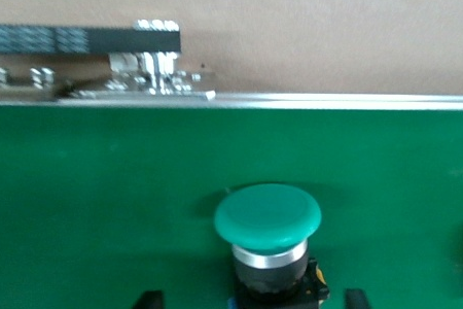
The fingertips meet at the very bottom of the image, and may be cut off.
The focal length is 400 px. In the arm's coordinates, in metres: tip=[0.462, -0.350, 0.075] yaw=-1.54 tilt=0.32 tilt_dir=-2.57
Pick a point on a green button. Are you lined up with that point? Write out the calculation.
Green button: pixel (268, 224)
Spot straight below the gripper: (254, 305)
Error right in the picture ≈ 0.006 m
Error up in the picture ≈ 0.041 m
Picture right, in the arm's axes = (cos(yaw), sin(yaw)) = (cos(-1.54), sin(-1.54)) = (0.031, -1.000)
Picture up, in the arm's axes = (-sin(yaw), cos(yaw)) = (1.000, 0.031)
Move = error right · picture right + error up · picture up = 0.006 · (0.031, -1.000) + 0.041 · (1.000, 0.031) = (0.041, -0.005) m
Target = tip + move = (0.462, -0.350) + (0.041, -0.005) = (0.503, -0.355) m
Length of the move = √(0.041² + (-0.005)²) = 0.041 m
Lined up (within 0.02 m)? 0.041 ≥ 0.02, so no
